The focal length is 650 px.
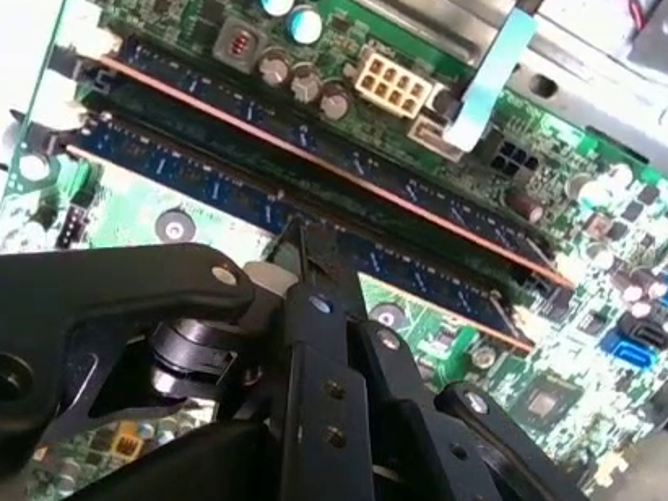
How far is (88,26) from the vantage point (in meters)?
0.17

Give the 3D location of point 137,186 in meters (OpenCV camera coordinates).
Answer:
(-0.058, -0.019, 0.187)

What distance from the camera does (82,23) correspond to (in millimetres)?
166

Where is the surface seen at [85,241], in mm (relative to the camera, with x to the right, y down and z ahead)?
(-76, -3, 192)

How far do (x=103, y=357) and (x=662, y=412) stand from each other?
0.707 ft

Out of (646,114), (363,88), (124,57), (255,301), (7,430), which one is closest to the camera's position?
(7,430)

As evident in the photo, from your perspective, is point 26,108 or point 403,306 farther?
point 403,306

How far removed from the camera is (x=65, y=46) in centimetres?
16.8

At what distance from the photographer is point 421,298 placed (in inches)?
6.91

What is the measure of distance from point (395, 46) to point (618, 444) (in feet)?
0.58

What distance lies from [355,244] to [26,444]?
125 millimetres

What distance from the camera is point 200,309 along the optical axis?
10.2 centimetres

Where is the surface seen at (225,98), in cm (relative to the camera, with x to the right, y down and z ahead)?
(-2.7, -3.8, 16.1)

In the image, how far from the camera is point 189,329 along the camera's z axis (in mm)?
102

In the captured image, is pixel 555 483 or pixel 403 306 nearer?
pixel 555 483

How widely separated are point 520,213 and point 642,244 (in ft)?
0.16

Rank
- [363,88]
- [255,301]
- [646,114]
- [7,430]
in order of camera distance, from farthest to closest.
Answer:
[646,114] > [363,88] > [255,301] > [7,430]

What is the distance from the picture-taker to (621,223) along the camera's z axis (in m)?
0.21

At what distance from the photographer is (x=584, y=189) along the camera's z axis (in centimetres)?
19.5

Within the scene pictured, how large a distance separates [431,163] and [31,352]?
0.466 ft

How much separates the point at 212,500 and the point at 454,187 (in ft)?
0.47

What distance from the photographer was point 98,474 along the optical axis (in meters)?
0.23
